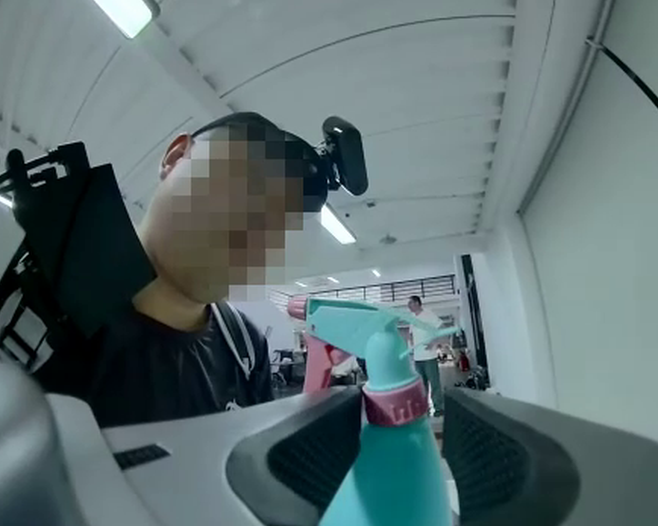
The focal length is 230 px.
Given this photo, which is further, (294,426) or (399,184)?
(399,184)

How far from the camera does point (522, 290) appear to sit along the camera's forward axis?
64.23 inches

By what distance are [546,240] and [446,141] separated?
47.07 inches

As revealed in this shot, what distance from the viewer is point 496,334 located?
2581mm

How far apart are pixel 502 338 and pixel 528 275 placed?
3.881ft

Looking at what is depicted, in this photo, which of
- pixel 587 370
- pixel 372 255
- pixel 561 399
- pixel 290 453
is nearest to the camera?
pixel 290 453

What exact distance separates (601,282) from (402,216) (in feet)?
7.15

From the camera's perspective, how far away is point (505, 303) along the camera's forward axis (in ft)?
6.88

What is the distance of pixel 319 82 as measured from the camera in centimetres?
129.3

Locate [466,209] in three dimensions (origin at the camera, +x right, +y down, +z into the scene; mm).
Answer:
(1632, -683, 2405)

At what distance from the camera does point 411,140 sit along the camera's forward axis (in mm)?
1636

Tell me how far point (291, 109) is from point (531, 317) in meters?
2.65

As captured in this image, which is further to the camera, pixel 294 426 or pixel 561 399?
pixel 561 399

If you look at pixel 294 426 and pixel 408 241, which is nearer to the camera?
pixel 294 426

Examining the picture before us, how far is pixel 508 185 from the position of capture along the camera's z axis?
59.48 inches

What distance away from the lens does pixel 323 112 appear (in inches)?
59.43

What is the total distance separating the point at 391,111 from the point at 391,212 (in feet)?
4.42

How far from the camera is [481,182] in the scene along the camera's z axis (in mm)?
1928

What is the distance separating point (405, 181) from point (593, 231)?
65.58 inches

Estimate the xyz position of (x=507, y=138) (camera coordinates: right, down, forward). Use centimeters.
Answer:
(124.5, -97.2, 123.7)

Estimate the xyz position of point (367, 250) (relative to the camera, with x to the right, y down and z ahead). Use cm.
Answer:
(62.0, -20.1, 369.5)

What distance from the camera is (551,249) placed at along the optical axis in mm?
1263

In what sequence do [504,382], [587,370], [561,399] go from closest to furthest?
[587,370], [561,399], [504,382]
